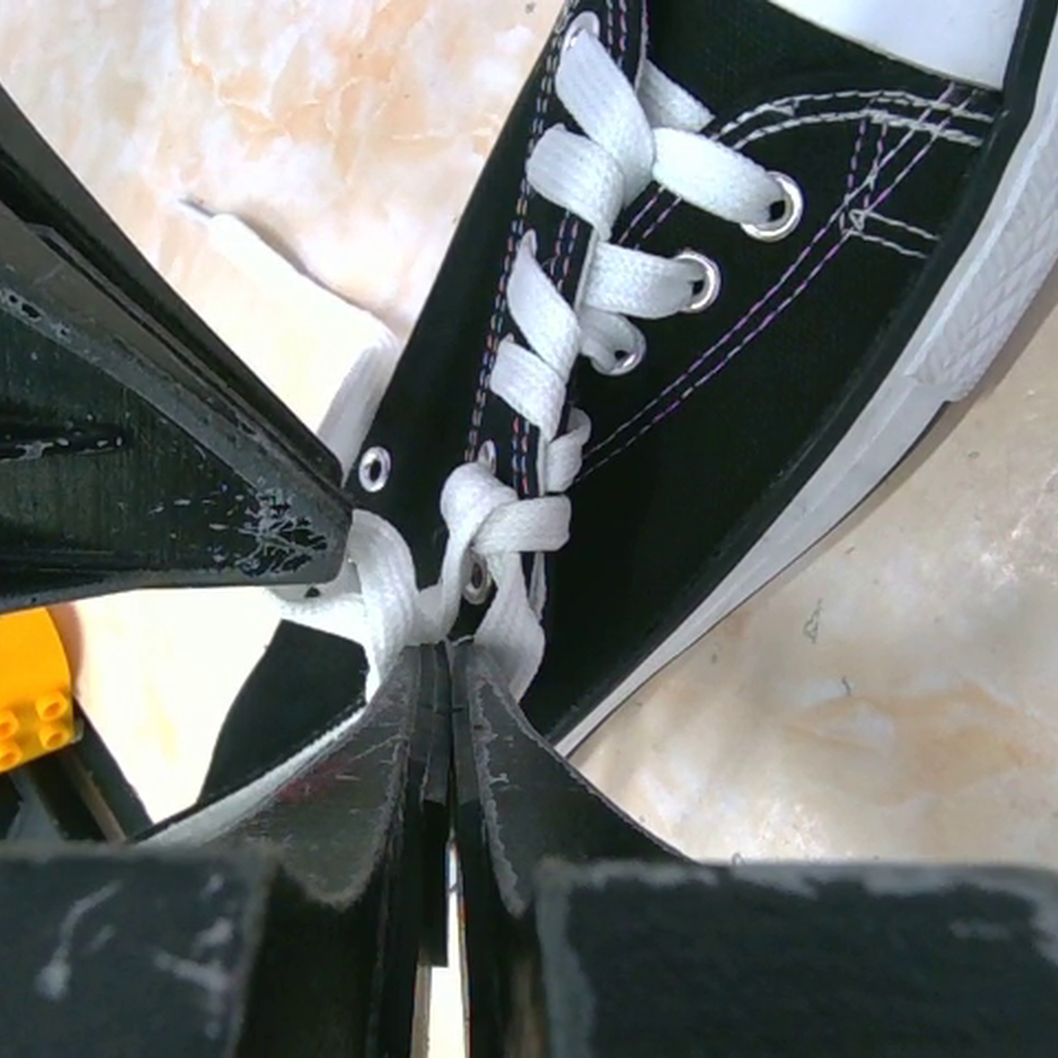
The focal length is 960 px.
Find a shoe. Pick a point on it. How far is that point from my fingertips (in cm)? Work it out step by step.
Where the fingertips would meet: pixel (448, 667), depth ≈ 14.9 cm
Shoe: pixel (787, 177), depth ≈ 13.4 cm
Forward = object depth - fingertip depth = 13.4 - 14.9 = -1.5 cm
Right of the fingertips ≈ 4.8 cm
Down from the fingertips ≈ -7.1 cm
Distance = √(forward² + right² + down²) = √((-1.5)² + 4.8² + (-7.1)²) = 8.7 cm
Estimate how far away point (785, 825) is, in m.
0.170
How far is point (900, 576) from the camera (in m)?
0.158
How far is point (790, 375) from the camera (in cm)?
14.2
